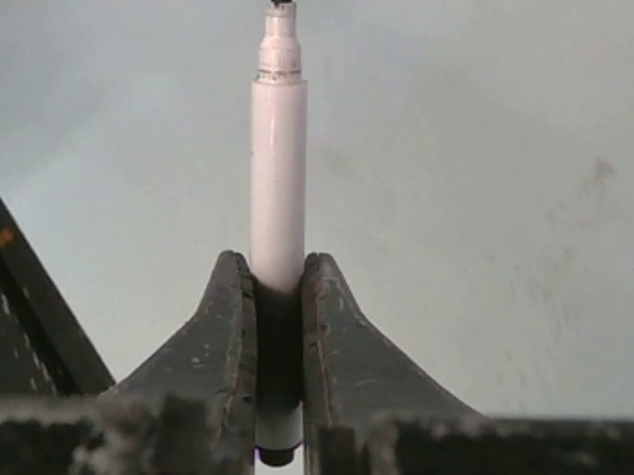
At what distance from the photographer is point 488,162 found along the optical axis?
420 millimetres

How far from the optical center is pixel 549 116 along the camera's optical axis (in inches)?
16.84

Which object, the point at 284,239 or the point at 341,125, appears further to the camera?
the point at 341,125

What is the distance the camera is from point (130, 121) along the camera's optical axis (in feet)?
1.545

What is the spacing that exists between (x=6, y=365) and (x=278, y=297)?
0.327m

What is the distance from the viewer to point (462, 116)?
1.431 feet

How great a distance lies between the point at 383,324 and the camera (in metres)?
0.388

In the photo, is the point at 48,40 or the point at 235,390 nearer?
the point at 235,390

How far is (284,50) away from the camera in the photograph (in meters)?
0.121

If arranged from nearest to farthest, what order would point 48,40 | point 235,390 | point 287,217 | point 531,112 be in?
point 235,390 < point 287,217 < point 531,112 < point 48,40

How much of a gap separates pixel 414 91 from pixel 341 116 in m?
0.045

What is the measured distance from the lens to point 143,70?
0.489 metres

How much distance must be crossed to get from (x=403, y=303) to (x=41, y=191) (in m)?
0.228

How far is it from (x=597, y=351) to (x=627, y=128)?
0.128 meters

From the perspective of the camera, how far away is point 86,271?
16.84 inches

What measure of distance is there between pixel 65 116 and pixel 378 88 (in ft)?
0.657

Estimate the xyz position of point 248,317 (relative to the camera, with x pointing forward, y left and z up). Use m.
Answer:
(0.111, 0.010, -0.011)

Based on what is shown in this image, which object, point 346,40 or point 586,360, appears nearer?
point 586,360

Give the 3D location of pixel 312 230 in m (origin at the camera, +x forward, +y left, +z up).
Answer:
(0.418, 0.003, 0.004)

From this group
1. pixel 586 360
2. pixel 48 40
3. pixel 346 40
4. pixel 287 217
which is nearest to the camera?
pixel 287 217

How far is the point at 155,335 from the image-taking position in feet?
1.325

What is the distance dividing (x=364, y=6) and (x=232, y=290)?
15.71 inches

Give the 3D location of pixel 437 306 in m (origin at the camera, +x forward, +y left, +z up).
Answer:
(0.388, -0.059, -0.034)
